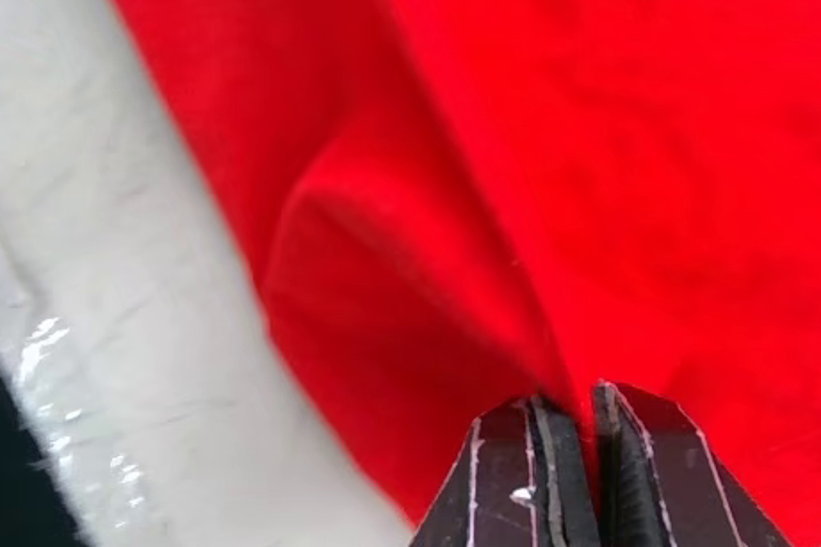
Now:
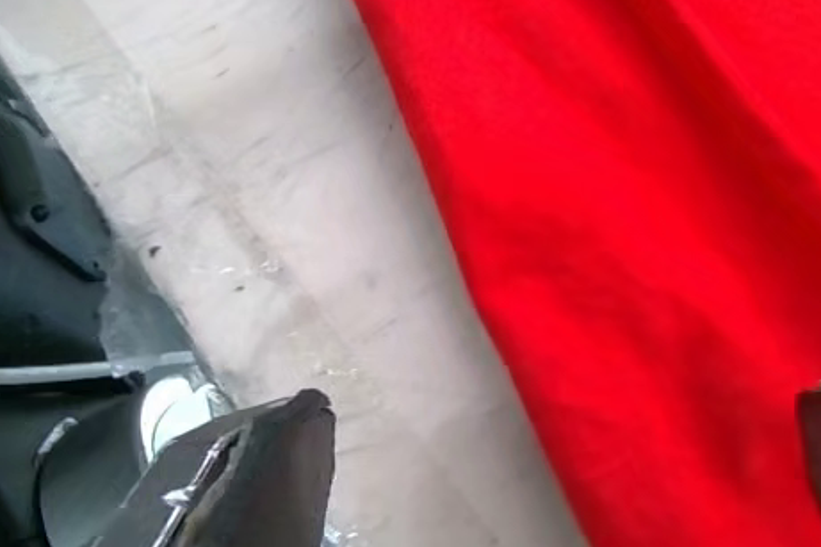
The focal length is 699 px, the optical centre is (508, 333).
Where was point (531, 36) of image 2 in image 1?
[174, 85]
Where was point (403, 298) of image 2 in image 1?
[122, 338]
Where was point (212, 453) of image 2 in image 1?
on the gripper
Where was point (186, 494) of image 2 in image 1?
on the gripper
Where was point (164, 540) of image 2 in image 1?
on the gripper
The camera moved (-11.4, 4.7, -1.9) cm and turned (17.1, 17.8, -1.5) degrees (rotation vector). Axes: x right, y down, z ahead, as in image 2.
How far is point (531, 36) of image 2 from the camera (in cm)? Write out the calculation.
Same point in image 1: (174, 85)
Lens distortion: small
Without the rotation = (174, 85) rotated by (-17.1, -17.8, 1.5) degrees = (-108, 263)
Shift in x = -108 - 531 = -639 px
Pixels from centre = -108 - 508 = -616 px
Depth = (focal length * move right - pixels from centre * move ahead) / shift = (699 * (-11.4) - (-616) * (-1.9)) / (-639) = (-7968.6 - 1170.4) / (-639) = -9139 / (-639) = 14.3 cm
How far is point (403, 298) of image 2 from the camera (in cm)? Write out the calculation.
Same point in image 1: (122, 338)
Lens distortion: small
Without the rotation = (122, 338) rotated by (-17.1, -17.8, 1.5) degrees = (-274, 571)
Shift in x = -274 - 403 = -677 px
Pixels from centre = -274 - 508 = -782 px
Depth = (focal length * move right - pixels from centre * move ahead) / shift = (699 * (-11.4) - (-782) * (-1.9)) / (-677) = (-7968.6 - 1485.8) / (-677) = -9454.4 / (-677) = 14.0 cm
